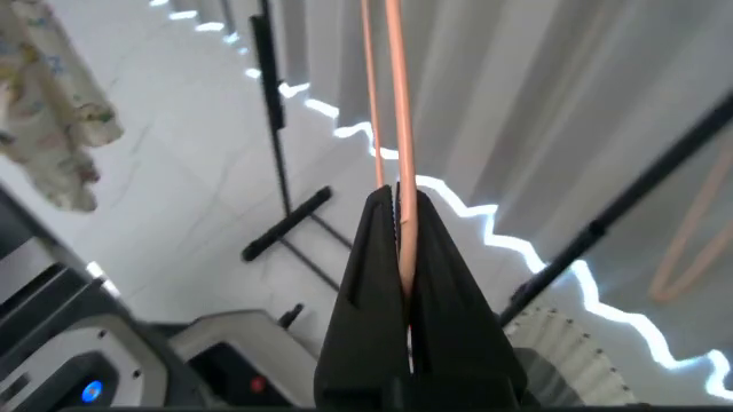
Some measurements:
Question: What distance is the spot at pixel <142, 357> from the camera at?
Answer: 37 centimeters

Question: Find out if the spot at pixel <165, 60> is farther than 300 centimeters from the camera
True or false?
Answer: false

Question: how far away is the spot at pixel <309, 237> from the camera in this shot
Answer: 130 centimeters

